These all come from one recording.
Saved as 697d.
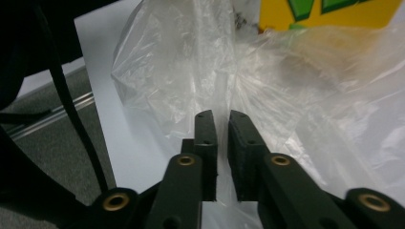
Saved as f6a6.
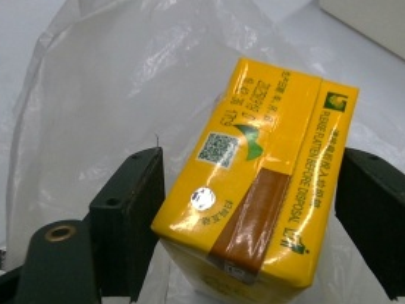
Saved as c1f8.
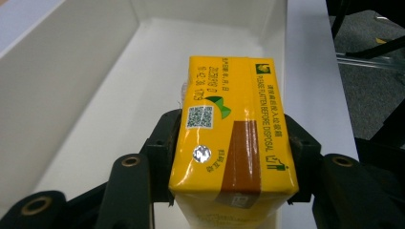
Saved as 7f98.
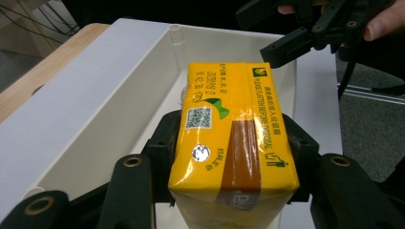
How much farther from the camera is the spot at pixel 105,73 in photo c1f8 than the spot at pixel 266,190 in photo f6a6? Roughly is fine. 0.15 m
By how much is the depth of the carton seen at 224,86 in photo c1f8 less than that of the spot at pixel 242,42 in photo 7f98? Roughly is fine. 0.21 m
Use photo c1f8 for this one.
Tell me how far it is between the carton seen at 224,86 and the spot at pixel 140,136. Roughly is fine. 0.13 m
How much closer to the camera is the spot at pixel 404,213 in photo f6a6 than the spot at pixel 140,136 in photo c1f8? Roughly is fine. 0.13 m
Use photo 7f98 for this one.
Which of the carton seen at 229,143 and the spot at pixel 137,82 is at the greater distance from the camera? the spot at pixel 137,82
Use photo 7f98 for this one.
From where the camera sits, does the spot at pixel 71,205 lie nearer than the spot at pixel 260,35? yes
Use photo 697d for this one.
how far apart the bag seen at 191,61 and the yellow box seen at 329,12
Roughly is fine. 0.08 m
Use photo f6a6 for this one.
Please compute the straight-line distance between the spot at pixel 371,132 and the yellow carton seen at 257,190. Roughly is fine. 0.16 m
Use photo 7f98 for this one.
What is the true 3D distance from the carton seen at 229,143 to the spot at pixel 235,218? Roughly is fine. 0.04 m
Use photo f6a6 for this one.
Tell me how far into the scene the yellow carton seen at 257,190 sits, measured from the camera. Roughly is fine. 0.08 m
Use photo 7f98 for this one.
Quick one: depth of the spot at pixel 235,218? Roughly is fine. 0.09 m
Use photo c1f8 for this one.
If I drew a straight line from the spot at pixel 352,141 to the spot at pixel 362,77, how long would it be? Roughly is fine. 1.14 m
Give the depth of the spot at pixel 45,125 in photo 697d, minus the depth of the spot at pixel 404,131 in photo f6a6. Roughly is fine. 0.84 m
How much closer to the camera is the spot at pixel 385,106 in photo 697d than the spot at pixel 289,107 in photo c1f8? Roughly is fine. 0.12 m
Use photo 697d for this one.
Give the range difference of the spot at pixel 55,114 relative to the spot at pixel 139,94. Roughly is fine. 0.94 m
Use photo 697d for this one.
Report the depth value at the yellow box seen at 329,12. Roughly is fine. 0.10 m
